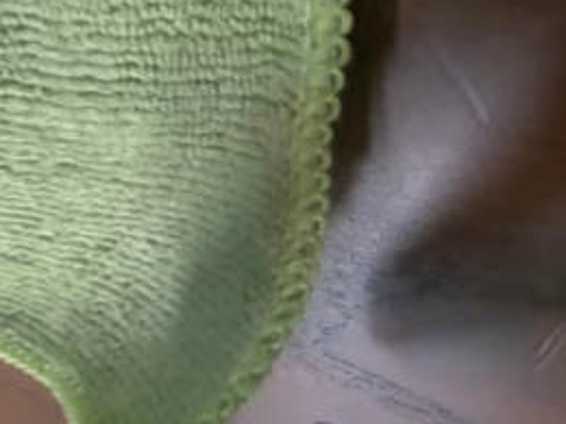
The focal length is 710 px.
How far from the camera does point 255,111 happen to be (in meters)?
0.083

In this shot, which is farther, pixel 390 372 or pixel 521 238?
pixel 390 372

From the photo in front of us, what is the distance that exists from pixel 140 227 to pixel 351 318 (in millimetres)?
33

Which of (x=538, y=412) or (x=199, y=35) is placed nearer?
(x=199, y=35)

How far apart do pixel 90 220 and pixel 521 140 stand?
6.1 centimetres

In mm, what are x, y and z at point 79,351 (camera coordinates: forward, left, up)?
(120, 36, -24)

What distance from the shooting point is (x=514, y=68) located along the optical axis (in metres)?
0.074

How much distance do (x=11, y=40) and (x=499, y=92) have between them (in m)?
0.060

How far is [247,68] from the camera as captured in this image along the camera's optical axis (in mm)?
80

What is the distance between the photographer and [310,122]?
80 millimetres

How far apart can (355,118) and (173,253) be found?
35 millimetres

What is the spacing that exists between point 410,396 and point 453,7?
0.059m

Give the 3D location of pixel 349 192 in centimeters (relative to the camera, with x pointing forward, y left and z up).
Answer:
(8.9, -0.8, 0.2)

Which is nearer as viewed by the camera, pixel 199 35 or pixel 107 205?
pixel 199 35

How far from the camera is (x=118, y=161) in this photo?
9.5 cm

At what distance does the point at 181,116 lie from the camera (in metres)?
0.087

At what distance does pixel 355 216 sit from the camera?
0.091 meters

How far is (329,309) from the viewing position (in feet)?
0.337

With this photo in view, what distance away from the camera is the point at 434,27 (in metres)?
0.074

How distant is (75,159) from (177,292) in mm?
25

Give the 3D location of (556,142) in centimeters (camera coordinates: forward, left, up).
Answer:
(7.7, -2.7, 0.7)
